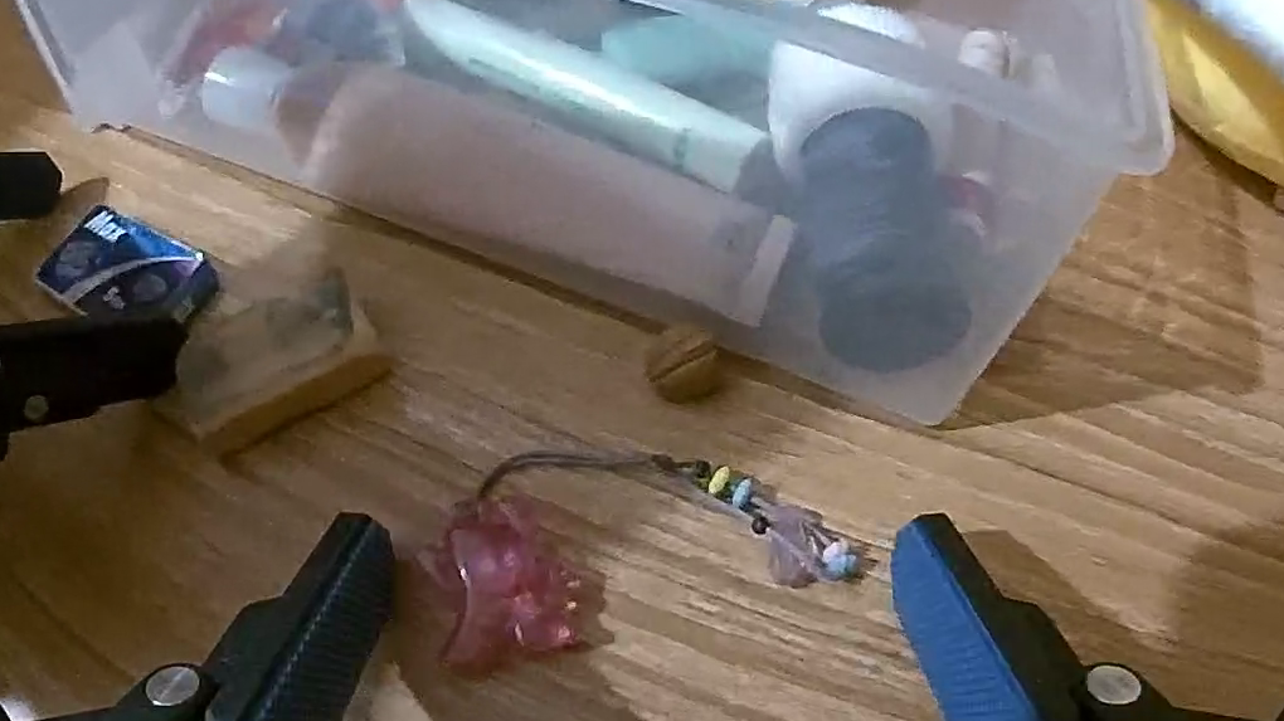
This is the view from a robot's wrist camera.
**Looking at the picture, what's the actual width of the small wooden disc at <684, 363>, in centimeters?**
1.4 cm

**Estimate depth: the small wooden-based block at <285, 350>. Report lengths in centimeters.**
13.6 cm

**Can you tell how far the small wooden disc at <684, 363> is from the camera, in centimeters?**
13.8 cm

